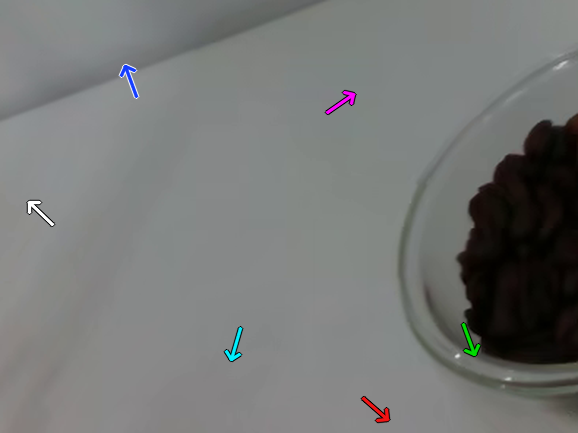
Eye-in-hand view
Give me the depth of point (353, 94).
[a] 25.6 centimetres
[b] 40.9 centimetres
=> [b] 40.9 centimetres
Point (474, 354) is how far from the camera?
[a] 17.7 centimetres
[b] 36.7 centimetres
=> [a] 17.7 centimetres
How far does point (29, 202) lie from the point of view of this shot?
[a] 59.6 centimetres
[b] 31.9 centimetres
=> [a] 59.6 centimetres
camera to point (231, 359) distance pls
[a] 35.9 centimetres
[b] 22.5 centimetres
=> [a] 35.9 centimetres
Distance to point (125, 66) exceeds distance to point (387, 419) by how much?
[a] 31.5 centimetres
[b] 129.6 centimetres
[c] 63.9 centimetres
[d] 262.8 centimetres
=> [a] 31.5 centimetres
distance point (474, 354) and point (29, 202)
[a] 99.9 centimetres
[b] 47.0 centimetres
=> [b] 47.0 centimetres
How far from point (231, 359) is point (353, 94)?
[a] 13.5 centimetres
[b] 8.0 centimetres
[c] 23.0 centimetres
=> [a] 13.5 centimetres
